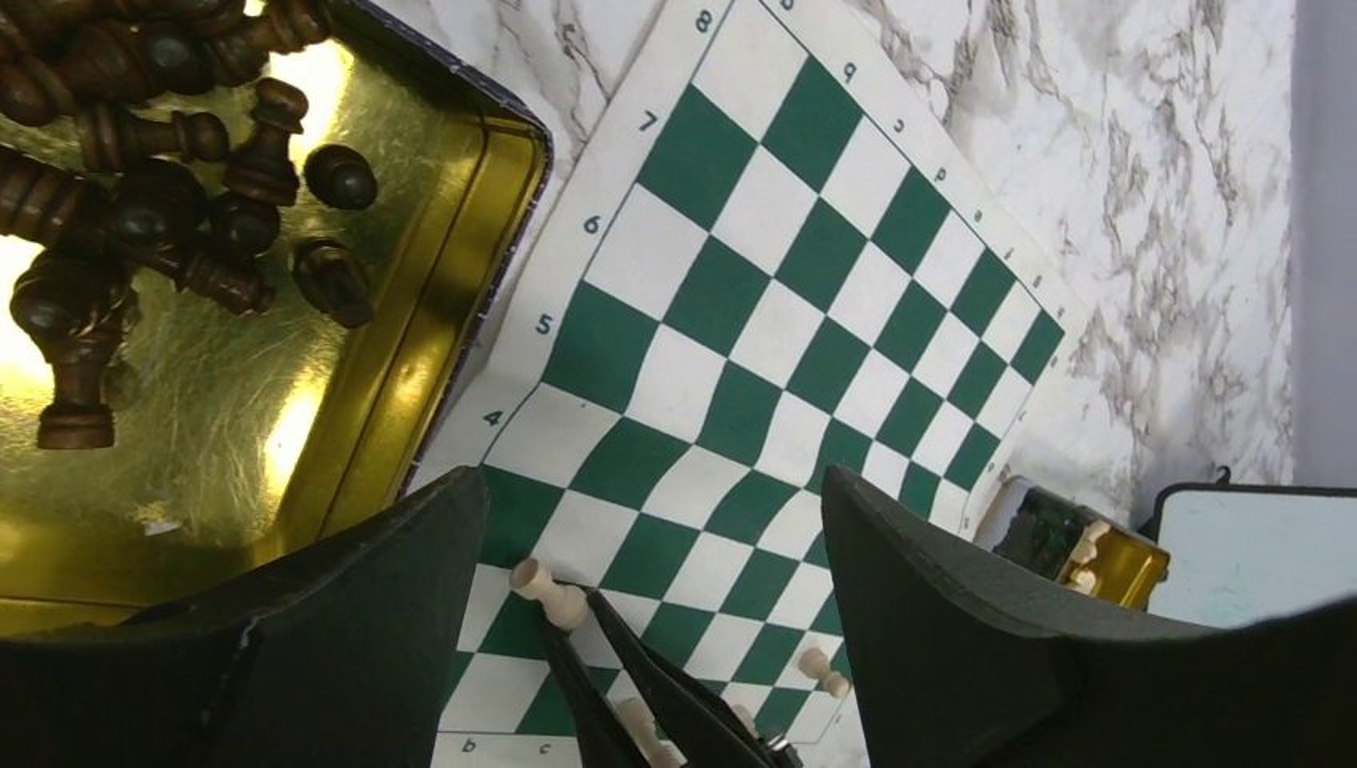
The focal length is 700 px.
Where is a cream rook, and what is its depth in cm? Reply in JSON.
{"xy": [549, 596], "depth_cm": 25.8}
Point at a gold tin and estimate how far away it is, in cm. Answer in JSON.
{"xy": [384, 368], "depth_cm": 19.8}
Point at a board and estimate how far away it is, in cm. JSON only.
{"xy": [768, 272], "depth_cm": 27.5}
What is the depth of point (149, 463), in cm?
18.4
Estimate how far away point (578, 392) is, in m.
0.247
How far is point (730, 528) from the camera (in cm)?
31.7
